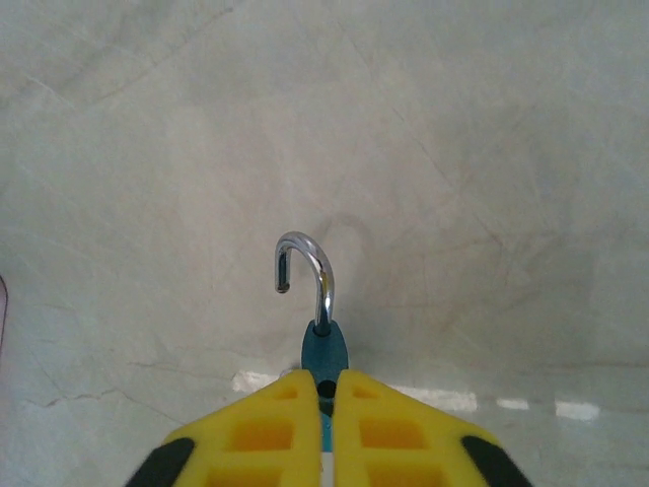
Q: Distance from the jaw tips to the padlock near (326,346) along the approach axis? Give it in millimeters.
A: About 16 millimeters.
